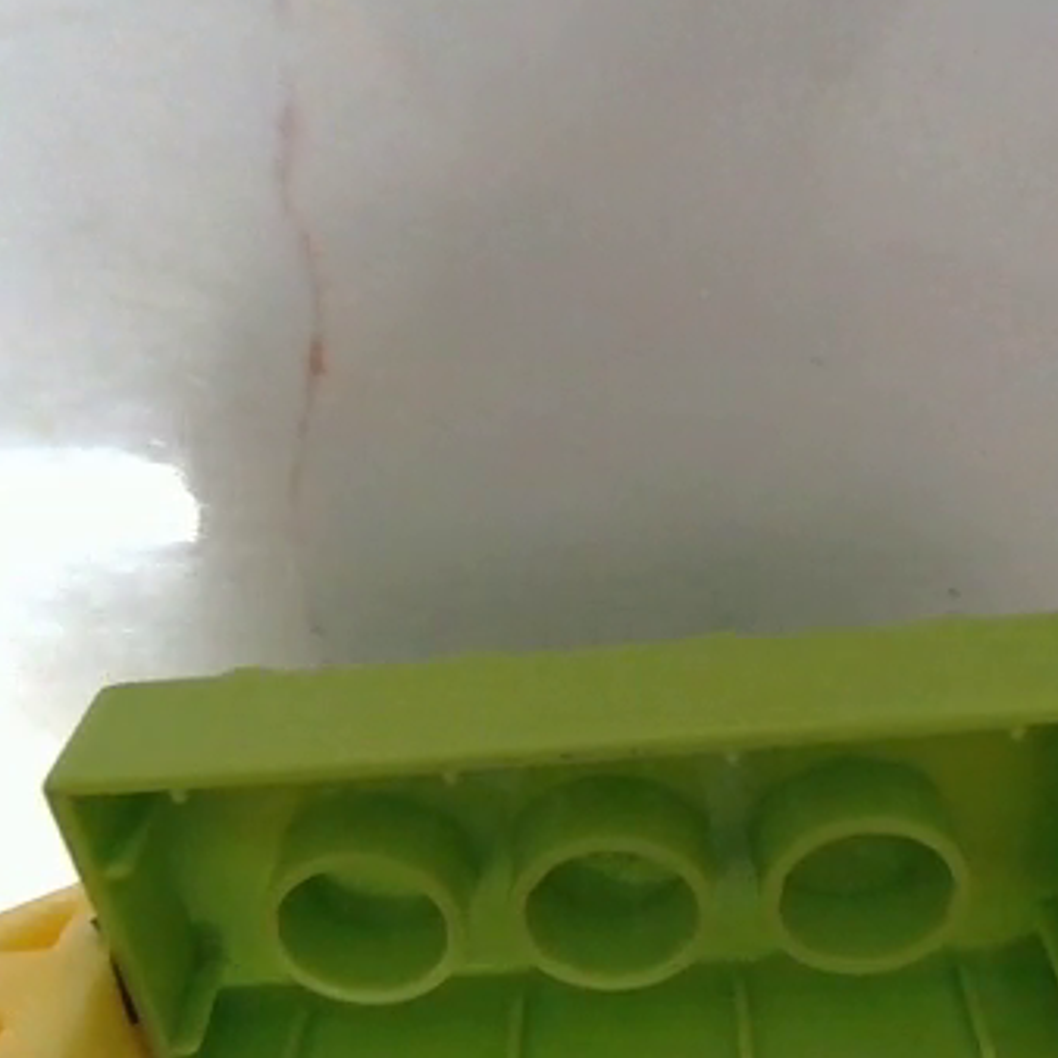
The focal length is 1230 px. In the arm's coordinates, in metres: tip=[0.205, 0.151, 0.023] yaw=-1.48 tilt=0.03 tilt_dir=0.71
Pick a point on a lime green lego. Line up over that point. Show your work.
Lime green lego: at (730, 865)
Where the gripper would land: (622, 953)
Error right in the image ≈ 0.007 m
Error up in the image ≈ 0.013 m
Image right, in the arm's axes = (cos(yaw), sin(yaw)) = (cos(-1.48), sin(-1.48)) = (0.091, -0.996)
Image up, in the arm's axes = (-sin(yaw), cos(yaw)) = (0.996, 0.091)
Move = error right * image right + error up * image up = 0.007 * (0.091, -0.996) + 0.013 * (0.996, 0.091) = (0.014, -0.006) m
Target = tip + move = (0.205, 0.151) + (0.014, -0.006) = (0.219, 0.145) m
Length of the move = sqrt(0.014^2 + (-0.006)^2) = 0.015 m
Lined up already (within 0.02 m)? 0.015 < 0.02, so yes
